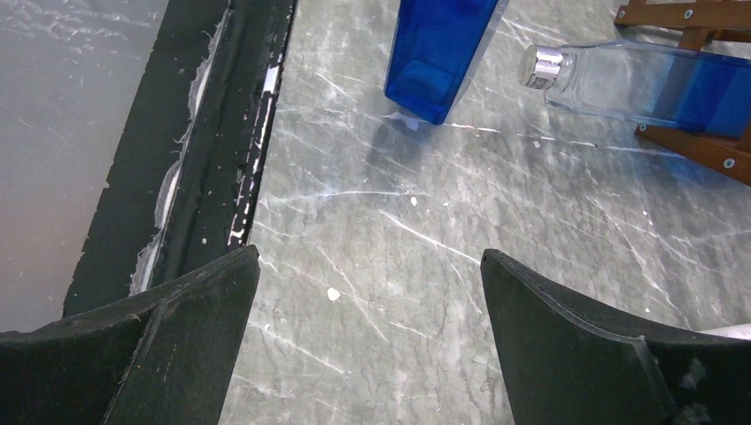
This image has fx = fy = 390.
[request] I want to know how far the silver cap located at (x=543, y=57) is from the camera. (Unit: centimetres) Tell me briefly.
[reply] Estimated at 30.8 cm.
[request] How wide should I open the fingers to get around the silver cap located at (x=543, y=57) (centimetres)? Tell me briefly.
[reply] Probably around 3.3 cm.
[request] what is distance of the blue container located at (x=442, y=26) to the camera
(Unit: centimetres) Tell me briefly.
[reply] 25.9 cm, roughly.
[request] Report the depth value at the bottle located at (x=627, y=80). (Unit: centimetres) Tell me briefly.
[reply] 31.2 cm or so.
